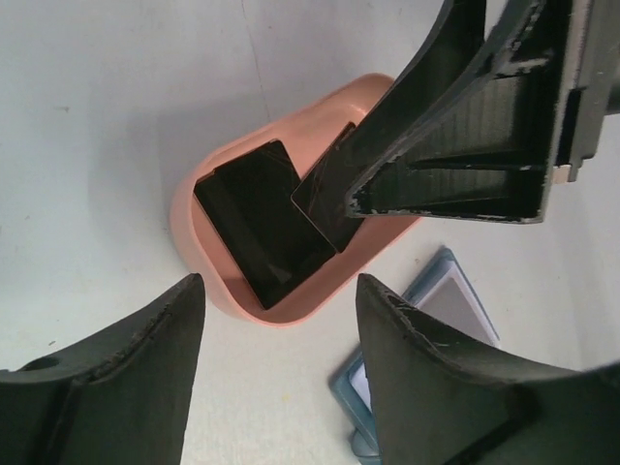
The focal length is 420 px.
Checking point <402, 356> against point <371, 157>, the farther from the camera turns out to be point <371, 157>.
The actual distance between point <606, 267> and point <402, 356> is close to 54.2 cm.
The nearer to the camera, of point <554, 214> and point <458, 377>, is point <458, 377>.
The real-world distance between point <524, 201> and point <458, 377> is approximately 13.2 cm.
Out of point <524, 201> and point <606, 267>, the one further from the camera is point <606, 267>.
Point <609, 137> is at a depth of 56.8 cm.
